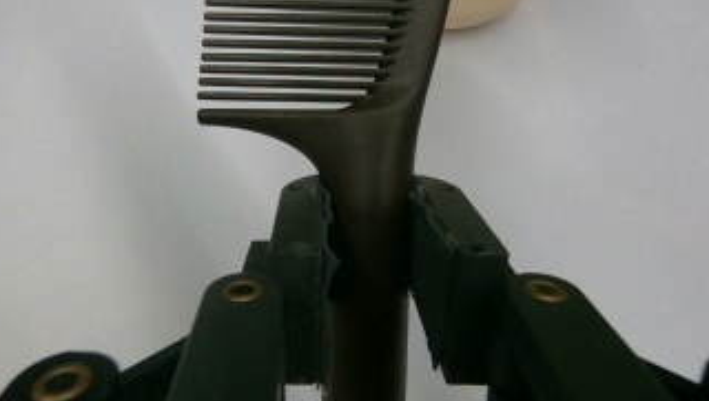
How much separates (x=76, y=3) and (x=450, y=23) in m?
0.180

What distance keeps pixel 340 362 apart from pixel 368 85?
0.181ft

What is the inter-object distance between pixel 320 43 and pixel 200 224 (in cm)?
11.6

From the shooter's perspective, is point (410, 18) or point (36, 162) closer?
point (410, 18)

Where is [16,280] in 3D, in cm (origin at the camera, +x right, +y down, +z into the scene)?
(-12.5, 3.0, 17.0)

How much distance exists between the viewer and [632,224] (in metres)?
0.219

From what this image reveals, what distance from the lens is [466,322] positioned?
0.253ft

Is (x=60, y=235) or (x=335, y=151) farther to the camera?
(x=60, y=235)

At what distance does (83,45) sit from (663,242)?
0.903ft

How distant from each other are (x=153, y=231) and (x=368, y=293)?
0.400ft

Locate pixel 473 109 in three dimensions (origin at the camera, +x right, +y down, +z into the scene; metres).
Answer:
(0.056, -0.043, 0.230)

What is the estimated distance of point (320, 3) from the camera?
93 millimetres

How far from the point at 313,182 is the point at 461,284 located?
0.038m

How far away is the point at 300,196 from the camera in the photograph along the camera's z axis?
93mm

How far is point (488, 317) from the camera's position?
77mm

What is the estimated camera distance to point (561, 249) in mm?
210

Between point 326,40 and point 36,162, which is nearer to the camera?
point 326,40

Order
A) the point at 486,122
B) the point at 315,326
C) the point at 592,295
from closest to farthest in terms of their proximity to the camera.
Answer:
1. the point at 315,326
2. the point at 592,295
3. the point at 486,122

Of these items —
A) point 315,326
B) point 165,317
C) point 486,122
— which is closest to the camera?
point 315,326

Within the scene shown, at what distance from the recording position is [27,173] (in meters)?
0.186

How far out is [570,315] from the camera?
6.7 cm

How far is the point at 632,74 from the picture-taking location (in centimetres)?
25.3

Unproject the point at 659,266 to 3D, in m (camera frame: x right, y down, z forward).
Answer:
(0.130, 0.028, 0.213)
